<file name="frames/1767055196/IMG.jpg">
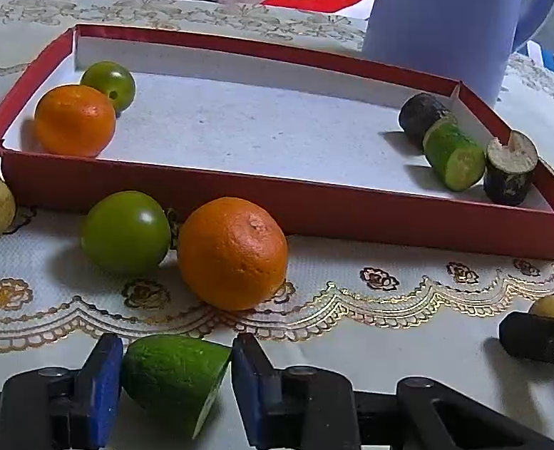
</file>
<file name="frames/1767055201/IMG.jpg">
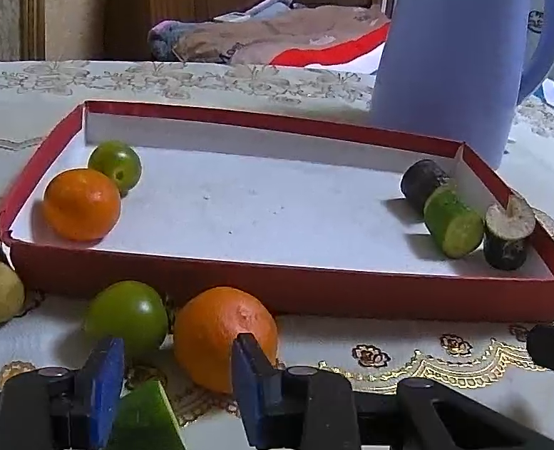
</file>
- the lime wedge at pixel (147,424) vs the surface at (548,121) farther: surface at (548,121)
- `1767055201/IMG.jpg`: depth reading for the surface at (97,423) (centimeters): 9.3
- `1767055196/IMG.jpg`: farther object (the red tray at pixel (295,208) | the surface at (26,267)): red tray at pixel (295,208)
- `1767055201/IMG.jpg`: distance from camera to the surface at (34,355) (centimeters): 20.6
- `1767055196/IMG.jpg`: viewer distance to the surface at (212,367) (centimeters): 13.8
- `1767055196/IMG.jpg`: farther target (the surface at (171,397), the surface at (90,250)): surface at (90,250)
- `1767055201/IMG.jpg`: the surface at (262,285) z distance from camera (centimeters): 24.4
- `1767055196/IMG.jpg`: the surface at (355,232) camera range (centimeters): 25.6
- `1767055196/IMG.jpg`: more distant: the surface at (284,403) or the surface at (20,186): surface at (20,186)
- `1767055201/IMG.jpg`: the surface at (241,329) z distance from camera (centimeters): 20.3
